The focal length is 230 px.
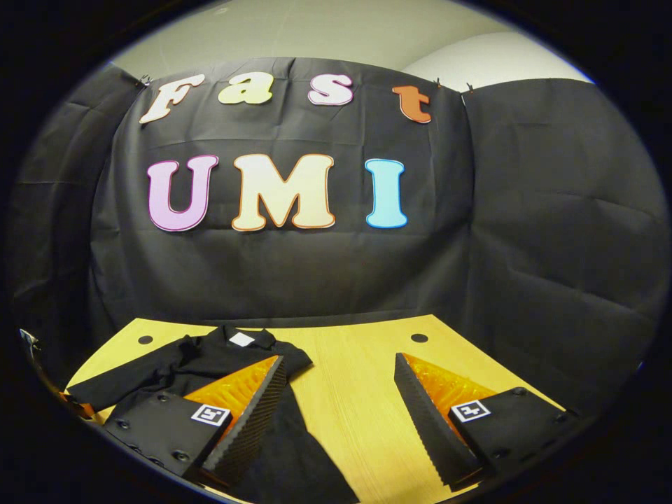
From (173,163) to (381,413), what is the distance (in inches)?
42.81

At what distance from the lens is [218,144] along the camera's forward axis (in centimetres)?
70.8

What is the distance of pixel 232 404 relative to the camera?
7.4cm

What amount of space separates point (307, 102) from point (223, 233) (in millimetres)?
691

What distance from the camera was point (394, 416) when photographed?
31.0 cm

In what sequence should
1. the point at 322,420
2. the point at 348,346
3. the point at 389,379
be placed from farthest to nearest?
the point at 348,346 → the point at 389,379 → the point at 322,420

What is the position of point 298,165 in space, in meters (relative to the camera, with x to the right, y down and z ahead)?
(-0.131, -0.356, 0.774)

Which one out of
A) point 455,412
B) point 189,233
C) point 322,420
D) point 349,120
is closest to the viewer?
point 455,412

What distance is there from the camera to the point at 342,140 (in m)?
0.81

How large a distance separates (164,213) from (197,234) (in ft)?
0.61

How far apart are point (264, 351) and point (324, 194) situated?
1.993 feet

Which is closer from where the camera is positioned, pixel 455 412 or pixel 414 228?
pixel 455 412

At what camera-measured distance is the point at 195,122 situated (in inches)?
26.65

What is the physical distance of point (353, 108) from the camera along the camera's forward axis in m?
0.81

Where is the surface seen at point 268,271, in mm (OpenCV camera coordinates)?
(-235, 72, 781)

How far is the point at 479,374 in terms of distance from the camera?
15.52 inches

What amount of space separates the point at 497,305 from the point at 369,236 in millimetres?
656

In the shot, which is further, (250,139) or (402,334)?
(250,139)

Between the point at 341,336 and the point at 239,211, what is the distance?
571mm

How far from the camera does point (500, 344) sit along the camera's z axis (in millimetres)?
750

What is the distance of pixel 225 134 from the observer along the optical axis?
2.335 feet

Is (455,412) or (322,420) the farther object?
(322,420)

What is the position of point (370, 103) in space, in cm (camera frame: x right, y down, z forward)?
(15.3, -74.8, 81.7)
